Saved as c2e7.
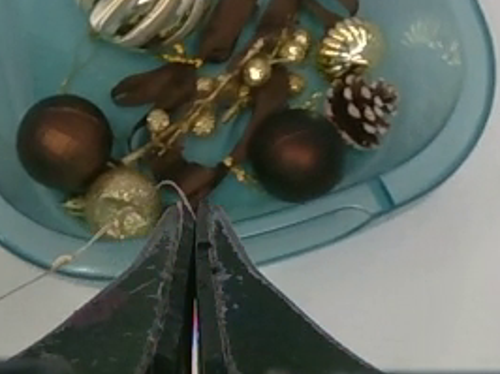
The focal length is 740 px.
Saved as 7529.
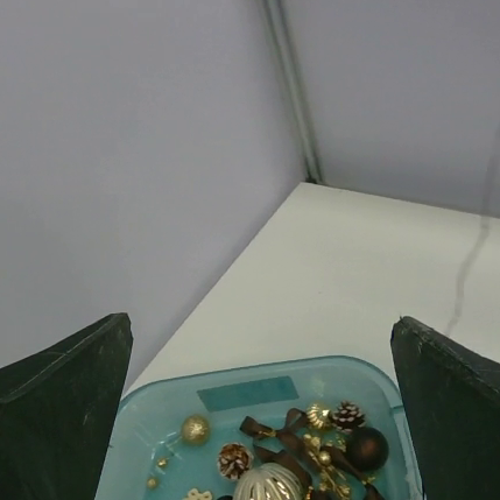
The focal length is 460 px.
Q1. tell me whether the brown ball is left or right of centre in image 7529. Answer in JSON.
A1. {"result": "right"}

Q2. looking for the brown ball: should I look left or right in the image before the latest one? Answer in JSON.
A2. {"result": "left"}

